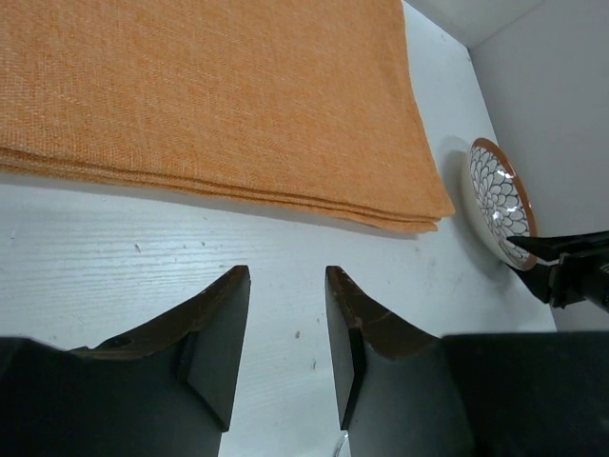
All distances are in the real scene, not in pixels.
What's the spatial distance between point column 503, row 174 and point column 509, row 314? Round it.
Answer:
roughly 23 cm
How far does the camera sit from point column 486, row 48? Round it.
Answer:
It's roughly 78 cm from the lens.
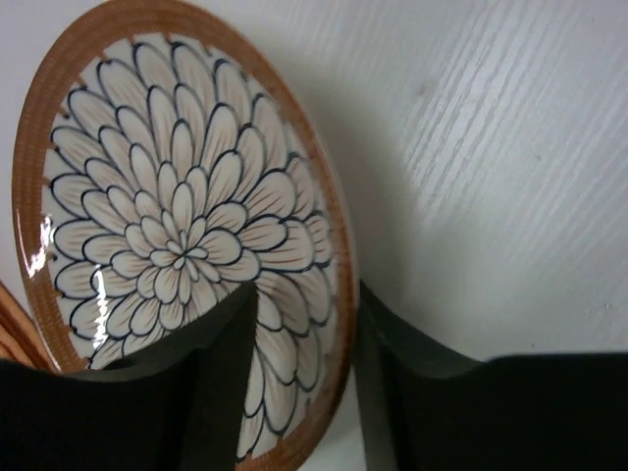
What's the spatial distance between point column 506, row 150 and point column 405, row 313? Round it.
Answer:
roughly 7 cm
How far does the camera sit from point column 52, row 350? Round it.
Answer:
It's roughly 21 cm from the lens.
